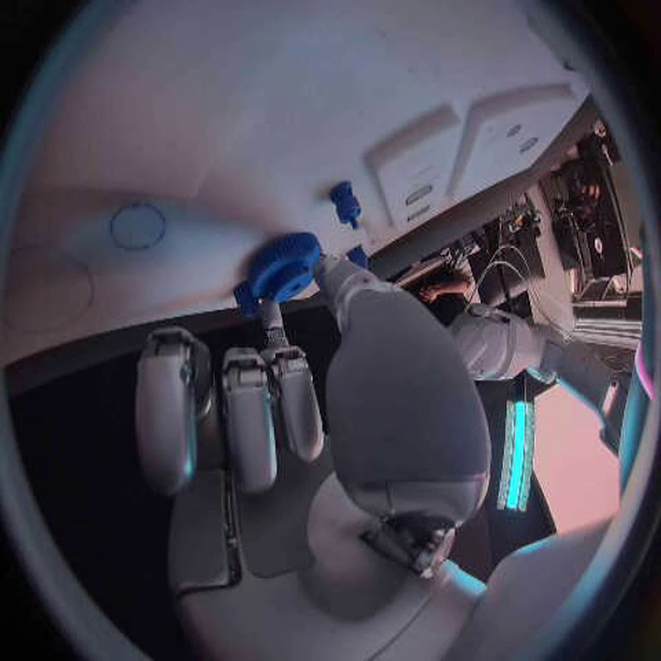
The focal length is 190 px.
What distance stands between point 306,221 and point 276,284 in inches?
1.65

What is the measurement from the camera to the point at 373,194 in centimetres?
11.7

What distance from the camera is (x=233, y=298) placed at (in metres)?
0.165

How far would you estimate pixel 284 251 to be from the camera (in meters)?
0.117

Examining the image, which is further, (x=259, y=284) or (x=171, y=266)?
(x=259, y=284)

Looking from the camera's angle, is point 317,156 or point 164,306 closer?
point 317,156

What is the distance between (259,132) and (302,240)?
0.245 feet

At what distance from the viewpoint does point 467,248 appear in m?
1.012

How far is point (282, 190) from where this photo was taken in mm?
82

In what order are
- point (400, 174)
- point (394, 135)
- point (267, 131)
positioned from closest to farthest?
point (267, 131), point (394, 135), point (400, 174)

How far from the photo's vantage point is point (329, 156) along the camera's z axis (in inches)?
2.86

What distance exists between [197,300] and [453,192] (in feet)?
0.817

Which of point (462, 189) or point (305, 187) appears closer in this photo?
point (305, 187)

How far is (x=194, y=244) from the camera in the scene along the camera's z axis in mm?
80

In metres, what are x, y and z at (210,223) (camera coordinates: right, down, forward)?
(-0.056, -0.041, 0.075)

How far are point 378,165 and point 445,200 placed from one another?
5.24 inches

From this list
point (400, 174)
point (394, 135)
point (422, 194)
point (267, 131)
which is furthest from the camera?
point (422, 194)

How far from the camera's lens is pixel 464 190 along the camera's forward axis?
0.479 feet

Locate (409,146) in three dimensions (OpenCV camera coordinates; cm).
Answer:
(4.4, -7.5, 7.2)

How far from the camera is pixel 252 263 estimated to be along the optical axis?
0.127m

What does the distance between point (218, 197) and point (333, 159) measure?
0.055 metres

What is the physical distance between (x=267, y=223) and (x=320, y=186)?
35 millimetres

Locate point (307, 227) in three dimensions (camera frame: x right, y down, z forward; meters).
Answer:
(-0.012, -0.058, 0.124)
